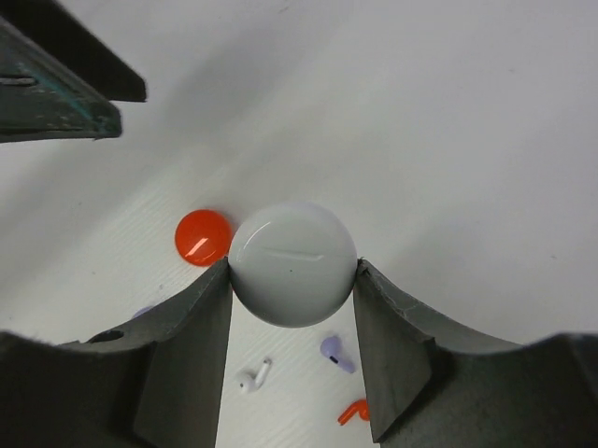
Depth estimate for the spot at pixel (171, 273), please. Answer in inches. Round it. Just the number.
13
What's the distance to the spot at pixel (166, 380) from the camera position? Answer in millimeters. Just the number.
65
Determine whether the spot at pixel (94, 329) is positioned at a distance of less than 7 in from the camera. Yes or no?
no
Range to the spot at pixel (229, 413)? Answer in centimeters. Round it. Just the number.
30
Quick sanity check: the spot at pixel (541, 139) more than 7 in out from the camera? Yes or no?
yes
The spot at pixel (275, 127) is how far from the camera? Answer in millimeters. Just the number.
329
